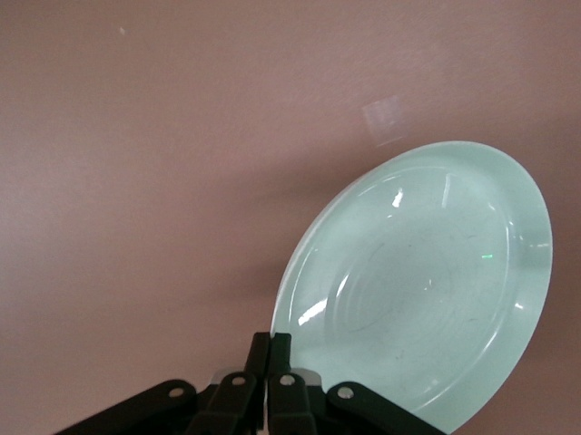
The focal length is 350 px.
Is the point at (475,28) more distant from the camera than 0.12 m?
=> Yes
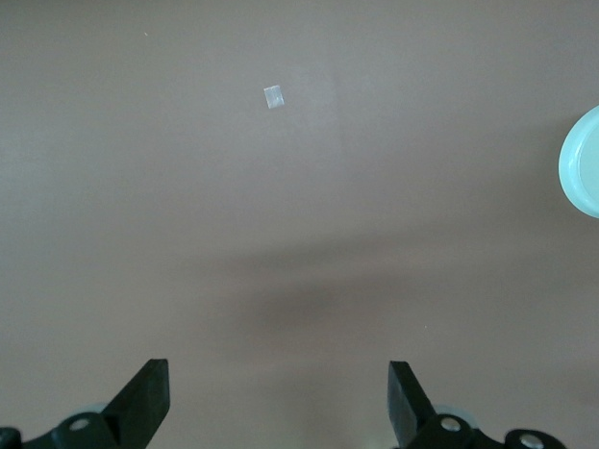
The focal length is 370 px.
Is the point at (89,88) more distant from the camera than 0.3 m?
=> Yes
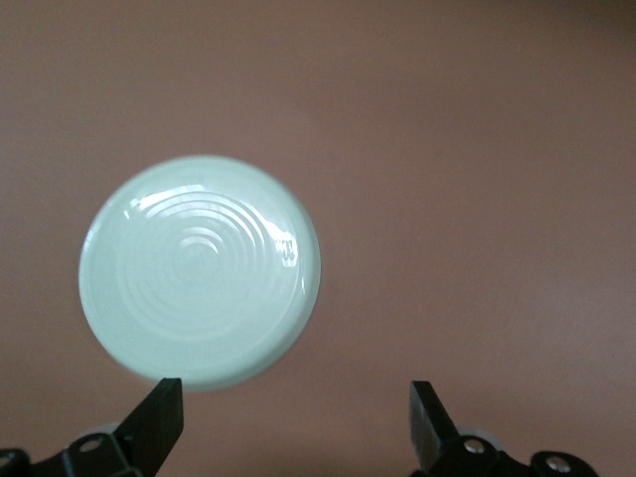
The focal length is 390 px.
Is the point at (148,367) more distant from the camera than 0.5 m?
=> No
